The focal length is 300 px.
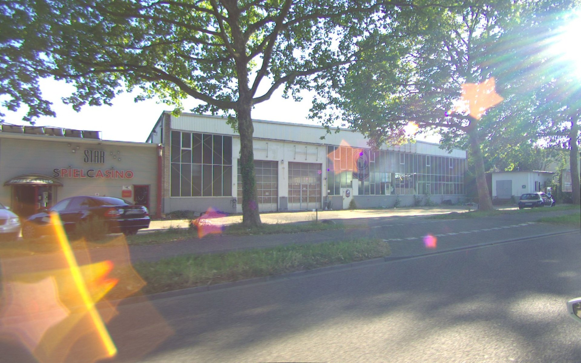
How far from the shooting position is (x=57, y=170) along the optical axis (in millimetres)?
19075

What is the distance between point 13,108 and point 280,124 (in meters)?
19.7

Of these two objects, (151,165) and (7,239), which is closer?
(7,239)

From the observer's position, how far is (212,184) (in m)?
24.3

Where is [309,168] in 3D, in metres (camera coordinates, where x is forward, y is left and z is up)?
(29.59, -1.64, 1.46)

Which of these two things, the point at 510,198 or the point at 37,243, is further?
the point at 510,198

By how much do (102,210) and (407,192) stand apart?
3392 centimetres

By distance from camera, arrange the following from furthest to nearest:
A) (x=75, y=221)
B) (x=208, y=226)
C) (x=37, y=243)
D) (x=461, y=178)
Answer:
1. (x=461, y=178)
2. (x=208, y=226)
3. (x=75, y=221)
4. (x=37, y=243)

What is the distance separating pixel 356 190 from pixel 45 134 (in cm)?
2651

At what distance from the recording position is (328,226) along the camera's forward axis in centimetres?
1074

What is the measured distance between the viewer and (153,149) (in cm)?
2198

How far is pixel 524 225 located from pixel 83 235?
1618 centimetres

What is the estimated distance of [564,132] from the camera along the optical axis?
2539 centimetres

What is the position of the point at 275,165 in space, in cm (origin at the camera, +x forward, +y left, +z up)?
(2755, 161, 157)

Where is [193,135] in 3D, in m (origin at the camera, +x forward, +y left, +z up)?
(23.70, 7.88, 3.72)

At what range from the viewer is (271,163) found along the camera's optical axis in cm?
2757

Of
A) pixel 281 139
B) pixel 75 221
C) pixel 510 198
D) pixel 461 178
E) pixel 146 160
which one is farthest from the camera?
pixel 461 178

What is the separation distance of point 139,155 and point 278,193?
38.7ft

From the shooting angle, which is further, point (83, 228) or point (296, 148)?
point (296, 148)

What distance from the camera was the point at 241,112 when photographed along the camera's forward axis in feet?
34.1

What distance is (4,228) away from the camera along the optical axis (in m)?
8.10

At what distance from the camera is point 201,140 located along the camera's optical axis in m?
24.0

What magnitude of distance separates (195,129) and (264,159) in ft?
21.2
